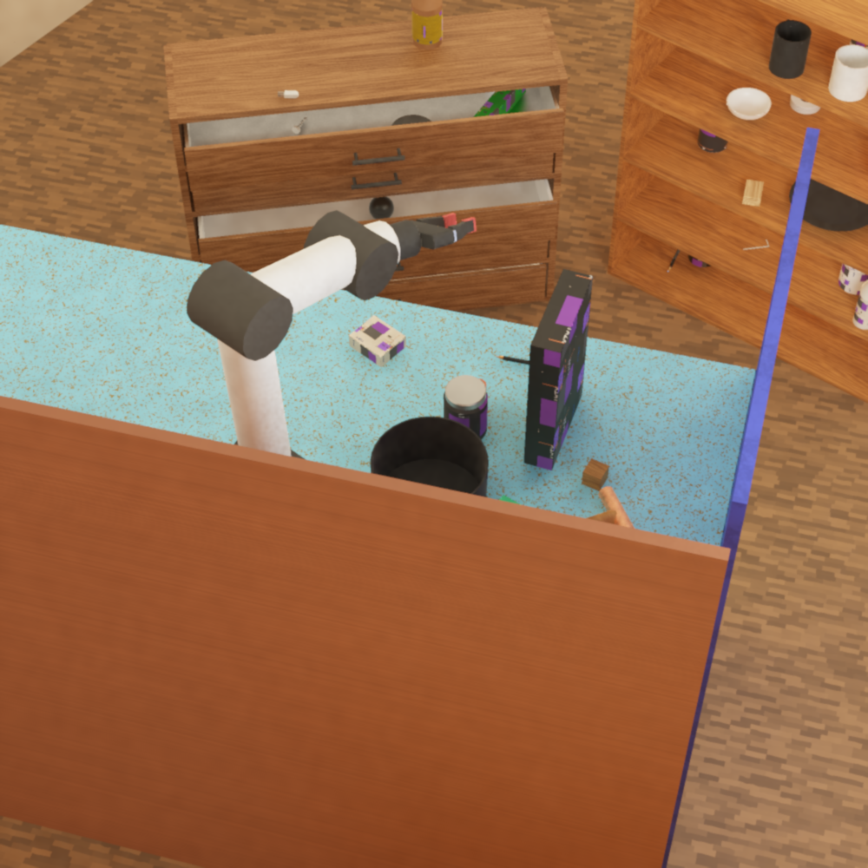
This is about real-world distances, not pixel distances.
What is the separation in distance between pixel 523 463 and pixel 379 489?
76.0 cm

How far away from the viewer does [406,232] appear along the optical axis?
2.844 m

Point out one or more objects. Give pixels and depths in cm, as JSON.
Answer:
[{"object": "block", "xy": [595, 475], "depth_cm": 299.6}, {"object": "jar", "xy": [467, 403], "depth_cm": 300.1}]

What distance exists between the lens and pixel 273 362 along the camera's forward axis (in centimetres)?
261.5

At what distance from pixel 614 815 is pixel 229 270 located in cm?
110.4

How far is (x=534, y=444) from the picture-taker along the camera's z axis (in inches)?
118.43

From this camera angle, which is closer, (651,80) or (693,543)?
(693,543)

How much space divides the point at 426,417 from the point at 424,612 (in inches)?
20.75

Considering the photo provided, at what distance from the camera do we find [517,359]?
10.505 feet

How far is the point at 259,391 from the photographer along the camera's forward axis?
262.5cm

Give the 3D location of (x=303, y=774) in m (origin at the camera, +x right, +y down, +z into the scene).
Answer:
(-0.230, 0.599, 3.041)

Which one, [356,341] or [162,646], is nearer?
[162,646]

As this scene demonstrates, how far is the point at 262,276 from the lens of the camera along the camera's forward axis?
256.2cm

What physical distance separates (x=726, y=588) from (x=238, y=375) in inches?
30.83

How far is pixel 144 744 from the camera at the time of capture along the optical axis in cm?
311.7

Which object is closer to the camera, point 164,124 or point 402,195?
point 402,195

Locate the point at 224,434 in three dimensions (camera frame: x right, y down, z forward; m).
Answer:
(-0.376, 0.001, 3.104)

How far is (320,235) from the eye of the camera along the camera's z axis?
278.4cm
